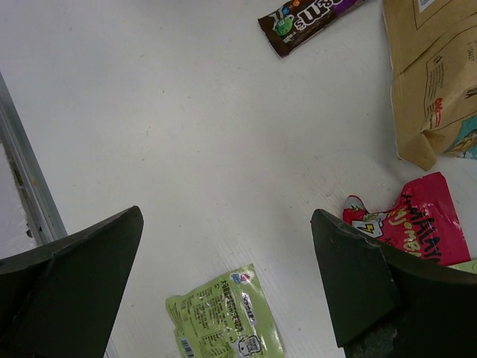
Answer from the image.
Is the tan chip bag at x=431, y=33 right of the gripper or left of it? right
Is the red packet at x=421, y=225 right of the gripper or left of it? right
Is the dark brown packet at x=300, y=19 right of the gripper or left of it? right
Is the light green packet at x=222, y=320 less than 0.07 m from the gripper's fingertips? (Y/N) N
